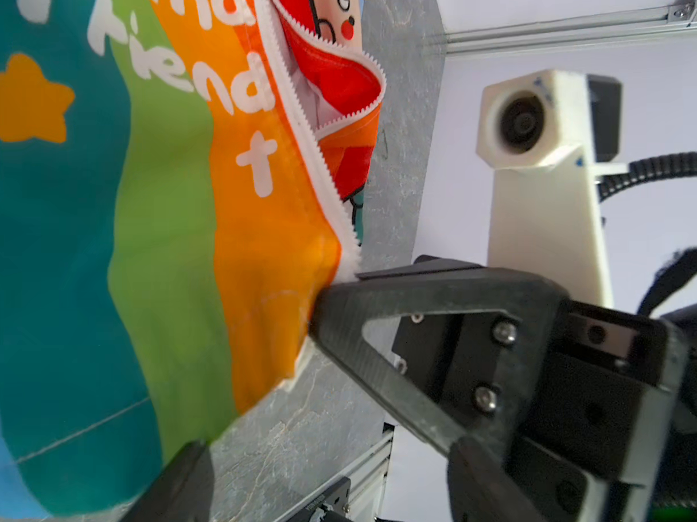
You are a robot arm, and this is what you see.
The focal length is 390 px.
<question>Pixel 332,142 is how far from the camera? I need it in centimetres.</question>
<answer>approx. 28 cm</answer>
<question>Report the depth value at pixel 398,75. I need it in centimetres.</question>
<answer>approx. 53 cm</answer>
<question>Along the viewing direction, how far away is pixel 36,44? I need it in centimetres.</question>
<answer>approx. 10 cm</answer>
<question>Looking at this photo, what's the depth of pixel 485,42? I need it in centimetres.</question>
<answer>approx. 76 cm</answer>
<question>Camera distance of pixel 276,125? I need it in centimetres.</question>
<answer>approx. 16 cm</answer>
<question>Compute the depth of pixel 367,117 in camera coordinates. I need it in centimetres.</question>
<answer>approx. 27 cm</answer>
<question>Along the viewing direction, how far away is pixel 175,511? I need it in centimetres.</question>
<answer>approx. 7 cm</answer>
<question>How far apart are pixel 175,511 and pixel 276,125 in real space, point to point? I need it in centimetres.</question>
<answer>approx. 13 cm</answer>
